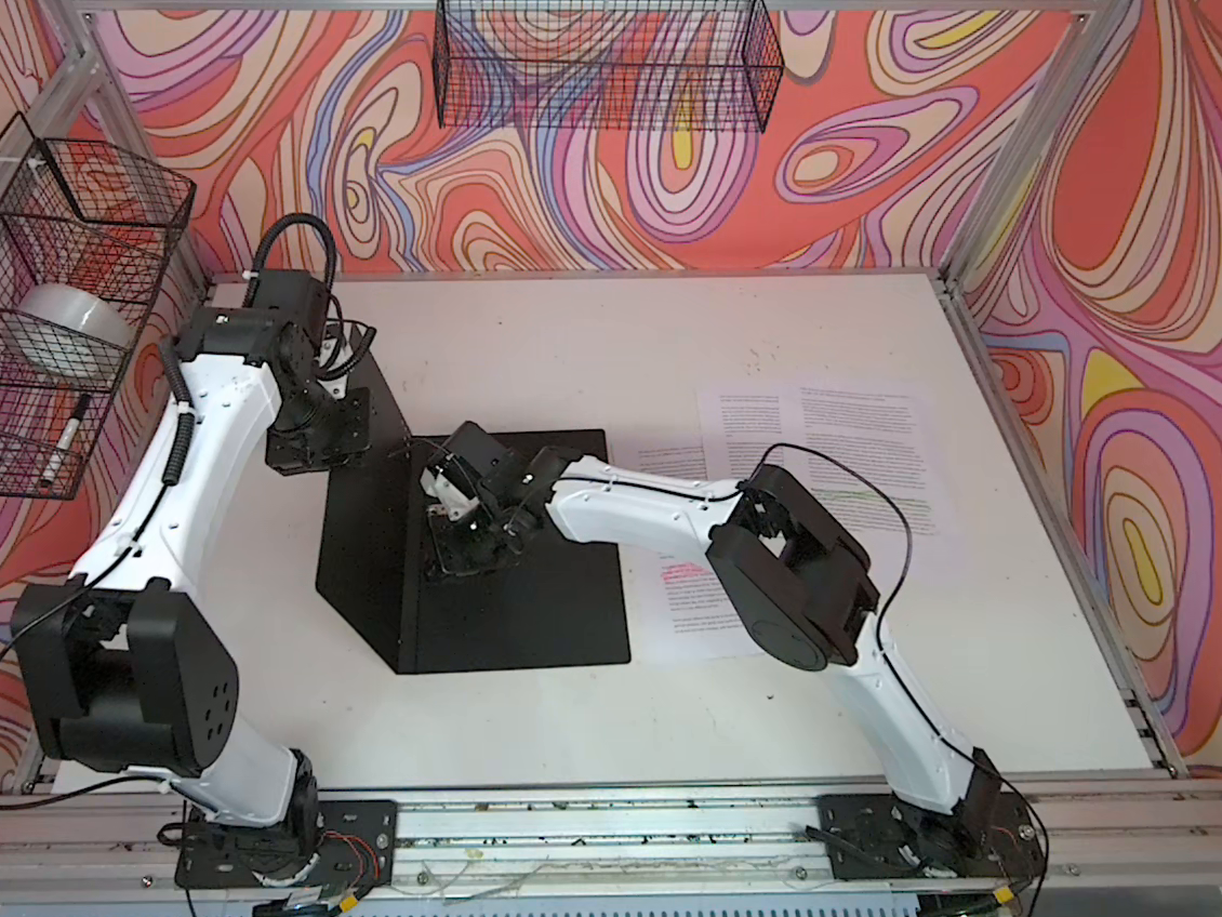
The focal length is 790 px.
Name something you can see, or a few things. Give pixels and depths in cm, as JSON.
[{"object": "white tape roll", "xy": [79, 309], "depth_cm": 75.2}]
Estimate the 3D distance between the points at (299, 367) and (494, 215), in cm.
64.1
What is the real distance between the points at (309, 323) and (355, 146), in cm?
50.1
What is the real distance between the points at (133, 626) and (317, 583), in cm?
25.7
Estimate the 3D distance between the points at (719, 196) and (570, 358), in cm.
33.0
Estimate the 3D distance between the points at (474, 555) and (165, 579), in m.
0.418
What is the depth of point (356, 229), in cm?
121.2
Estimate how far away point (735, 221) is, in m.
1.209
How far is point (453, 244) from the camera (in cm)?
123.8
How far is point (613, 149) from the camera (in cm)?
112.1
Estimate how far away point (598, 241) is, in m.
1.246
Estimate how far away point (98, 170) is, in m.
0.965
